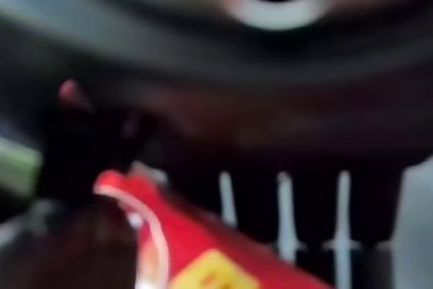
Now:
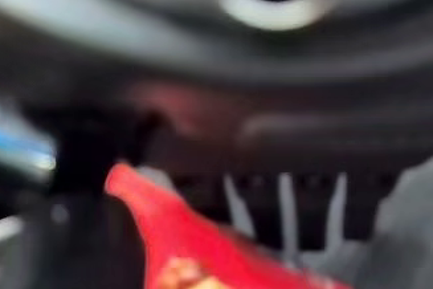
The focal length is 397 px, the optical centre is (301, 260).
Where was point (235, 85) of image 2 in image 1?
on the gripper
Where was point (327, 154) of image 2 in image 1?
on the gripper
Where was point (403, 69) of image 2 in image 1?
on the gripper
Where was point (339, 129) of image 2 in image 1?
on the gripper
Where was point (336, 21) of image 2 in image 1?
on the gripper
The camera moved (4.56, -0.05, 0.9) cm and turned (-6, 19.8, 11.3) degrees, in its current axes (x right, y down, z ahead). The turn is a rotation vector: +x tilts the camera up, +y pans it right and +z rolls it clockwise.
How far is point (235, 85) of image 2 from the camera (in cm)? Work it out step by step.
Same point in image 1: it moves with the camera, so can't triangulate
Estimated depth ≈ 5.3 cm
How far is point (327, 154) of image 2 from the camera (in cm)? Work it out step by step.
Same point in image 1: it moves with the camera, so can't triangulate
Estimated depth ≈ 7.0 cm
